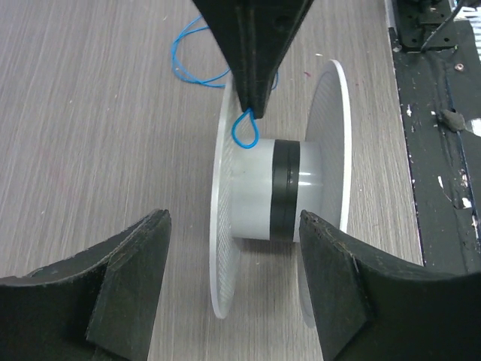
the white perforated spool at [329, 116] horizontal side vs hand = Right
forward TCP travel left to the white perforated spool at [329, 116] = 2.6 in
